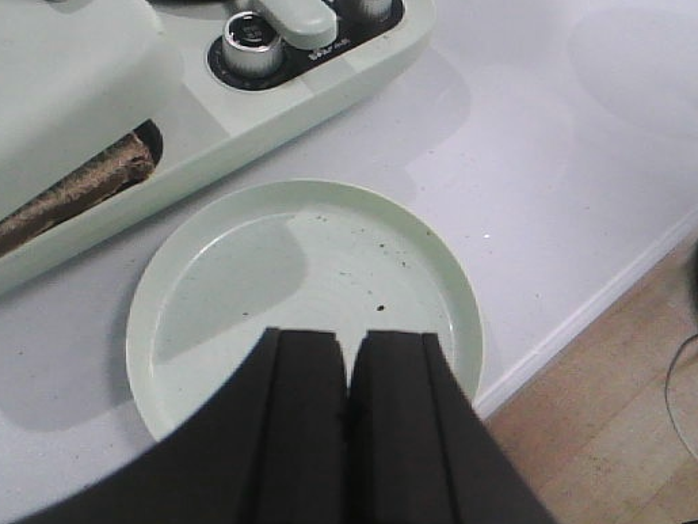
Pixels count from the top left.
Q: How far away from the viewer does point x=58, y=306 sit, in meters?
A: 0.361
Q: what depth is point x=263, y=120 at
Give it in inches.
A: 14.3
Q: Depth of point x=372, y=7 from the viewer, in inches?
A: 15.7
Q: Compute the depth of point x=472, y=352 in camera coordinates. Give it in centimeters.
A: 35.7
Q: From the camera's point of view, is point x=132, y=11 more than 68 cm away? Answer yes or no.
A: no
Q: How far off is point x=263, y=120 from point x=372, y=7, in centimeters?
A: 10.3
